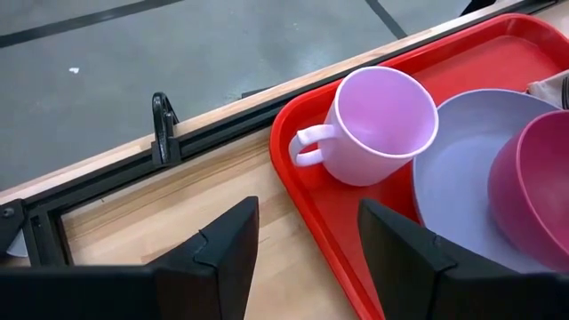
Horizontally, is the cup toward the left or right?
Right
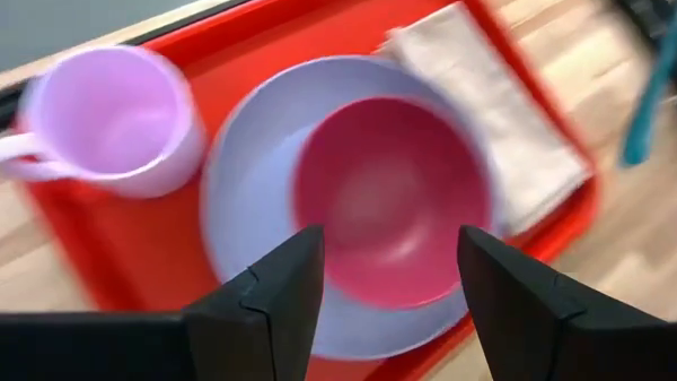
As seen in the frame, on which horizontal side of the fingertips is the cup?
Left
